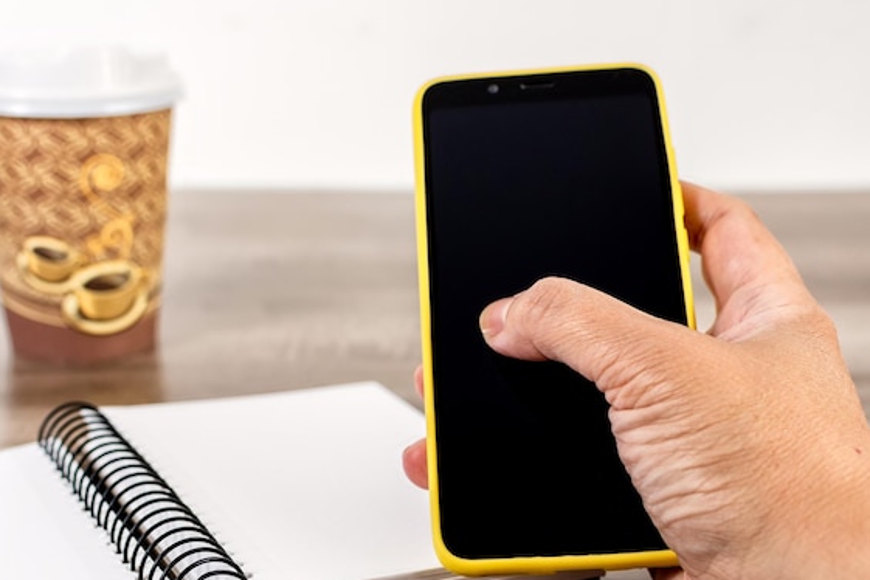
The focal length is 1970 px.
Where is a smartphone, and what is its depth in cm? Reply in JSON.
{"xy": [507, 238], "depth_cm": 60.4}
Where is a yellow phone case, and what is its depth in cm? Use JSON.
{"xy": [427, 352], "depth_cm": 58.7}
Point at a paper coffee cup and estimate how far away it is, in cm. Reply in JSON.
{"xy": [73, 194], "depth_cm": 76.7}
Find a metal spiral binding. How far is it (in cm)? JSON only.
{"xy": [135, 506], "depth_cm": 61.4}
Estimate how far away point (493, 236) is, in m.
0.603
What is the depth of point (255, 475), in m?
0.639
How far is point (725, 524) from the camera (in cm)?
53.1
